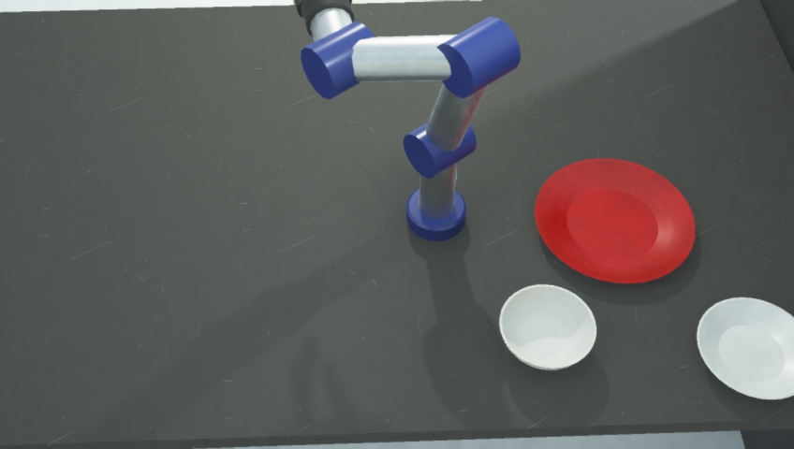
What's the z-distance of the bowl at (548,326) from the camera, in feet? Reply in plain English. Answer: The z-distance from the camera to the bowl at (548,326) is 4.1 feet.
I want to know how far the plate at (615,221) is from the camera. (in feet) Reply in plain English. Answer: The estimated depth of the plate at (615,221) from the camera is 4.5 feet.
Ranking pixel (790,192) and pixel (580,346) by distance from the camera, which comes out farther? Reply in plain English. Answer: Depth comparison of pixel (790,192) and pixel (580,346): the farther is pixel (790,192).
Which sits in front relative to the camera, pixel (736,432) or pixel (683,90)? Reply in plain English. Answer: For pixel (736,432) versus pixel (683,90), closer to the camera is pixel (683,90).
What's the depth of pixel (617,270) in this frame, in feet? Reply in plain English. Answer: Pixel (617,270) sits 4.3 feet from the camera.
What's the camera's distance to pixel (756,316), in feet? Reply in plain English. Answer: Pixel (756,316) is at a depth of 4.1 feet.
What distance is pixel (730,383) from the camera at, in feet? Reply in plain English. Answer: Pixel (730,383) lies at roughly 3.9 feet from the camera.
Roughly how far is the bowl at (548,326) from the plate at (615,221) in the actual scene, in feet? Reply in plain English. Answer: The distance separating the bowl at (548,326) and the plate at (615,221) is roughly 0.8 feet.
